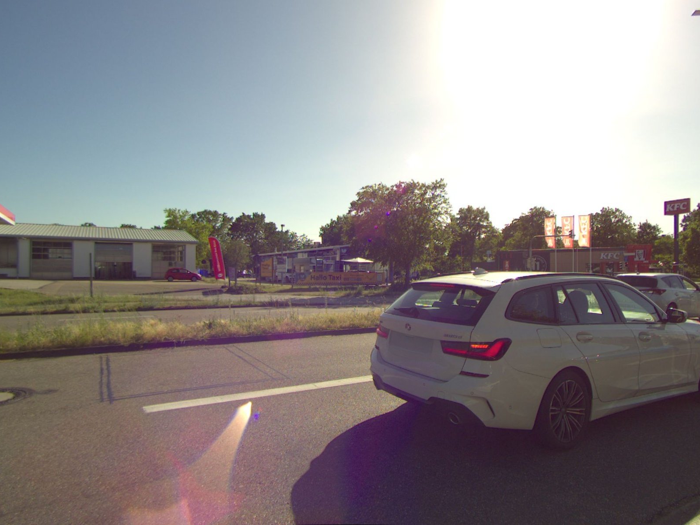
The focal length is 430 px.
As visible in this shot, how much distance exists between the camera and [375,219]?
30899 mm

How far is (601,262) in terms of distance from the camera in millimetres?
73375

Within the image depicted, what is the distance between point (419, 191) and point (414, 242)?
3.75 meters

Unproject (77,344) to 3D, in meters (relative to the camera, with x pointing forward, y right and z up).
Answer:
(7.16, -4.54, -1.31)

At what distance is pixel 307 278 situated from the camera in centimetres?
3441

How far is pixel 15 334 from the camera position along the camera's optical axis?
724cm

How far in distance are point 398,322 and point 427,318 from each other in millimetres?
279

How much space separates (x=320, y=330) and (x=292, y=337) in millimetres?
803

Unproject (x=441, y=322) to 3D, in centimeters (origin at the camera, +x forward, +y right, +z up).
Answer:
(351, 74, -47)

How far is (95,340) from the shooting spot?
757cm

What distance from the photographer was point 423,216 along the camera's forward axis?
31949mm

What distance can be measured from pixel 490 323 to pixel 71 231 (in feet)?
187

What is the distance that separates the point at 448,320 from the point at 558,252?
263ft

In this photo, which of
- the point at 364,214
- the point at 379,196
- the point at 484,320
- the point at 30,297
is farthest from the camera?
the point at 364,214

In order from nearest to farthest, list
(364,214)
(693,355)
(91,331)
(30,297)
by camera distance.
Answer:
1. (693,355)
2. (91,331)
3. (30,297)
4. (364,214)

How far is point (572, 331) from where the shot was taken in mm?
3776

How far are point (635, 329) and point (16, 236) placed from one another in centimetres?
5658

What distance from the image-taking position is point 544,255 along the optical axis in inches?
2991

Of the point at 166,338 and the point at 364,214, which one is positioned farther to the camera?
the point at 364,214

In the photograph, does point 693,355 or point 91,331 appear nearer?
point 693,355

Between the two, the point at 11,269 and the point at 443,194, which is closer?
the point at 443,194

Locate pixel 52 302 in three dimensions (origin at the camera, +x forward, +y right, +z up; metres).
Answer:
(17.52, -12.13, -1.58)

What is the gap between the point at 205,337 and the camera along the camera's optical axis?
8.29 meters
